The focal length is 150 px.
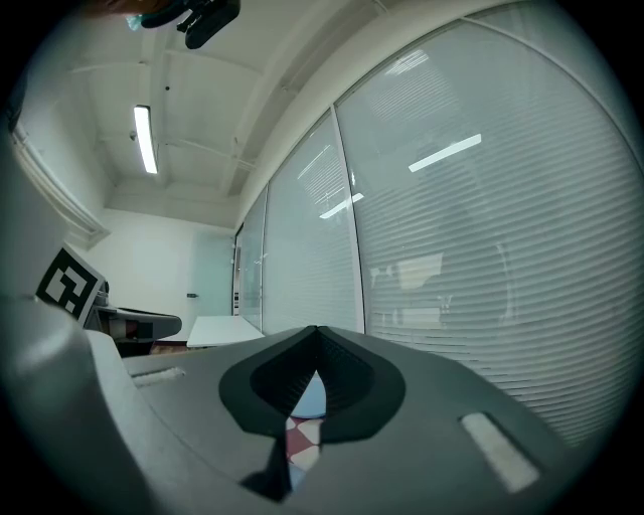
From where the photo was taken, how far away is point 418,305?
386mm

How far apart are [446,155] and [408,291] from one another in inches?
17.04

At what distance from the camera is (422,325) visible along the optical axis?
1.204 ft

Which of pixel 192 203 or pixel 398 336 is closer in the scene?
pixel 398 336

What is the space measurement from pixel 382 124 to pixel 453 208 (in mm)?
481

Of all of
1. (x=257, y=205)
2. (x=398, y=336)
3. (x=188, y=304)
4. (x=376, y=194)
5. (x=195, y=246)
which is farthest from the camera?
(x=195, y=246)

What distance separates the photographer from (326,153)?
0.797 m

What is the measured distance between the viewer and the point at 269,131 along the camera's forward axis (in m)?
1.881

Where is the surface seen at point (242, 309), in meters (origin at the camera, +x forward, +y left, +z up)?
(1.892, 1.098, -0.758)

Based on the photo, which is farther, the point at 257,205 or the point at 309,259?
the point at 257,205

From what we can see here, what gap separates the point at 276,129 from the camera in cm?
173.6

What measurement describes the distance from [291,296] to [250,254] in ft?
3.629

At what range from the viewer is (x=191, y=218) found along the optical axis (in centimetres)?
250.8

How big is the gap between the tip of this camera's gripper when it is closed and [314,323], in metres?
0.681

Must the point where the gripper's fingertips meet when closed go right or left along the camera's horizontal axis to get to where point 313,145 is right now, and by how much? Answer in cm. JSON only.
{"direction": "left", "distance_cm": 5.2}

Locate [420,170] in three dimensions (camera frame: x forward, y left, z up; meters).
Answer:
(0.404, -0.314, 0.269)

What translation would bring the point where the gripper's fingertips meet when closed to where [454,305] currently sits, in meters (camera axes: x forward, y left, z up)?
(0.204, -0.349, -0.079)

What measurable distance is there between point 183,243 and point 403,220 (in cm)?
346.9

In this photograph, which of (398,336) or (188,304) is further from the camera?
(188,304)

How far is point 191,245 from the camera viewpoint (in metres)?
2.433

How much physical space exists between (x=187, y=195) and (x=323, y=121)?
128.87 inches

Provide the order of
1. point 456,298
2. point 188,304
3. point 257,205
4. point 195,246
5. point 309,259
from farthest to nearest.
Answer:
point 195,246 → point 188,304 → point 257,205 → point 309,259 → point 456,298

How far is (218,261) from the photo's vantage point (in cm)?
274.2

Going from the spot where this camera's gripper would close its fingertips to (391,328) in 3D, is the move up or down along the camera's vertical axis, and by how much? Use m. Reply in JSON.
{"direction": "down", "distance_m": 0.184}

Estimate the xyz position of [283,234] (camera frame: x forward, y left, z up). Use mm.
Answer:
(1082, 280, 141)

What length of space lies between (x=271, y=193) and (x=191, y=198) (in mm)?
2563

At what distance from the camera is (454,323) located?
302mm
